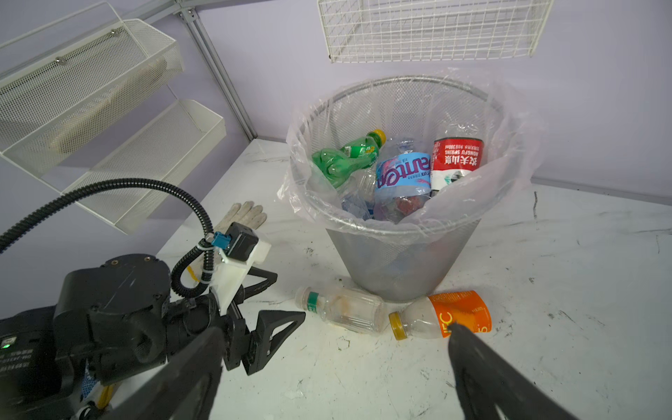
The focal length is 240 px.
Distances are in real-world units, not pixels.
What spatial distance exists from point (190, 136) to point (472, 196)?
0.711 metres

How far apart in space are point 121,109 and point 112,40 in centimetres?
17.7

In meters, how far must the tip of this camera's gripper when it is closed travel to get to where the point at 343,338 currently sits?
0.375

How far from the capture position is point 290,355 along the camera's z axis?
425 millimetres

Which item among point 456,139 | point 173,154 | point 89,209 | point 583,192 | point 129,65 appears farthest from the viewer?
point 173,154

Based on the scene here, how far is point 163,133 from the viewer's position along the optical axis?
0.609 m

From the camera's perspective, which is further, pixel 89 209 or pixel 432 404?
pixel 89 209

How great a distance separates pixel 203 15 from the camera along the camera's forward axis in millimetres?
615

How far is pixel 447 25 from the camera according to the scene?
403mm

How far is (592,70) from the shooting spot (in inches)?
14.98

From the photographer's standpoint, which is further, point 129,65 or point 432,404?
point 129,65

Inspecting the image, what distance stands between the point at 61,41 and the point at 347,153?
1.897ft

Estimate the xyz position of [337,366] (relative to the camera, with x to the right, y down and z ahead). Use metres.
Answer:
(0.009, 0.259, 0.400)

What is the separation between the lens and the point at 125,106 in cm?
44.6

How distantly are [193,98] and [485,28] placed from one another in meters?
0.716

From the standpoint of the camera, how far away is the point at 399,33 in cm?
44.0

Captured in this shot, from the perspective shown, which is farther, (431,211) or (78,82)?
(78,82)

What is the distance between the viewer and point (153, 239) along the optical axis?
2.145 feet

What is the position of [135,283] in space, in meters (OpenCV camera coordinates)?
(-0.164, 0.063, 0.197)

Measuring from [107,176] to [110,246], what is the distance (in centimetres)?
16.8

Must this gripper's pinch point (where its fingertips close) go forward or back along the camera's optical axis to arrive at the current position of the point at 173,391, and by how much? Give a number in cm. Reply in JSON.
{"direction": "back", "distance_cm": 2.7}

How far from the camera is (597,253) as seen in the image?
1.373ft

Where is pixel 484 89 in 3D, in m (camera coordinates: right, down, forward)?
(0.189, -0.131, 0.291)

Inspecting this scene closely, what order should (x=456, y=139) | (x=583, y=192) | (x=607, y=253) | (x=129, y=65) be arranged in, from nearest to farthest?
(x=456, y=139), (x=607, y=253), (x=583, y=192), (x=129, y=65)

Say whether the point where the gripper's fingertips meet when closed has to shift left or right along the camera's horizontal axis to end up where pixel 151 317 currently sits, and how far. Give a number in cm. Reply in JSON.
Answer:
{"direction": "left", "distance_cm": 14.8}

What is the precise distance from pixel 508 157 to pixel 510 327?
0.305 metres

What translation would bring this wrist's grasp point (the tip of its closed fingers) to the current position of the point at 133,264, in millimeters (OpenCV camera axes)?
(-173, 0, 112)
